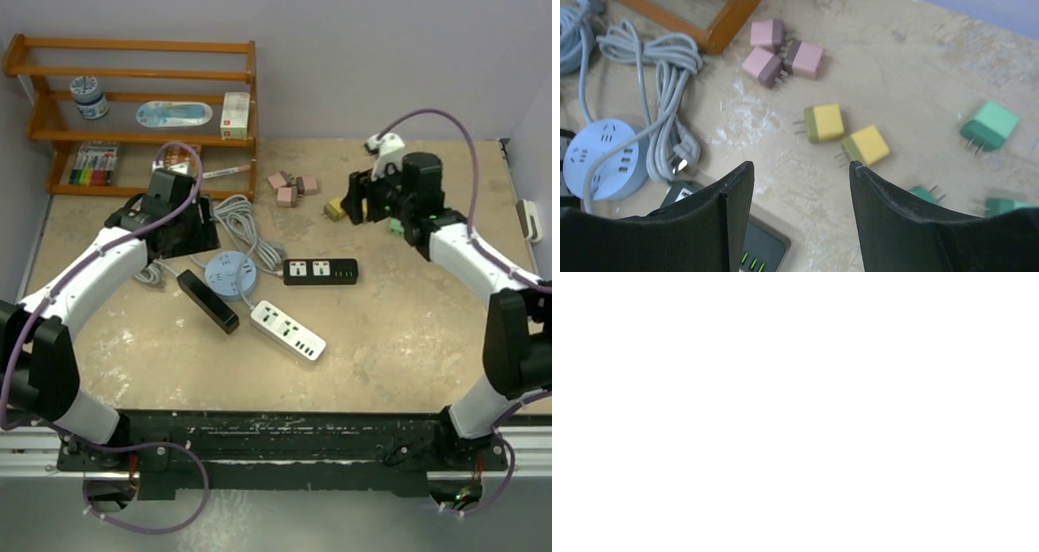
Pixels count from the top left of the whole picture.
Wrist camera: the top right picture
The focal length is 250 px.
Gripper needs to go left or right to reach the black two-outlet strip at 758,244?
Left.
